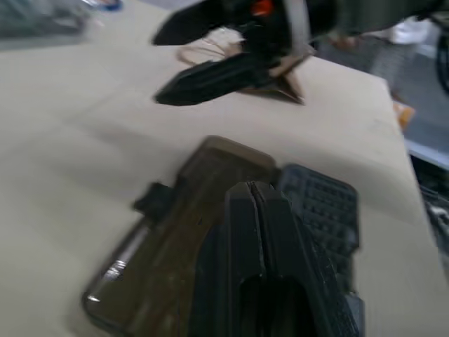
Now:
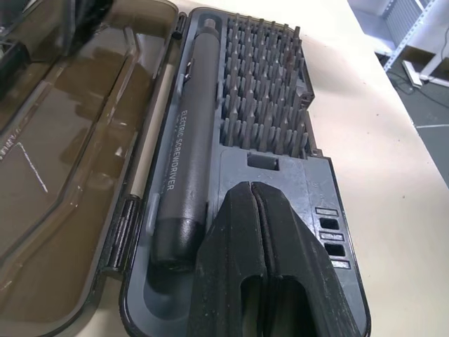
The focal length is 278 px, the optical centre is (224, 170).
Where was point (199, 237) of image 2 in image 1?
on the gripper
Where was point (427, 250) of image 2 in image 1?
out of view
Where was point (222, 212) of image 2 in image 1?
on the gripper
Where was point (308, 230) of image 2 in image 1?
on the gripper
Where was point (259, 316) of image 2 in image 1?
on the gripper
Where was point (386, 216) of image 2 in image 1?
out of view
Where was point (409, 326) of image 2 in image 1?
out of view
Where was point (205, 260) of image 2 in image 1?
on the gripper
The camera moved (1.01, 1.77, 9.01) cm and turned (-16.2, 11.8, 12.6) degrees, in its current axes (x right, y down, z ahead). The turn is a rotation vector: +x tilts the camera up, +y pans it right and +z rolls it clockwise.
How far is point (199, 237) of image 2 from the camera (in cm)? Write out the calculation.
Match in image 1: it moves with the camera, so can't triangulate
Depth ≈ 8.3 cm
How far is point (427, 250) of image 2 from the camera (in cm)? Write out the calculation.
Match in image 1: out of view, so can't triangulate
Depth ≈ 12.4 cm
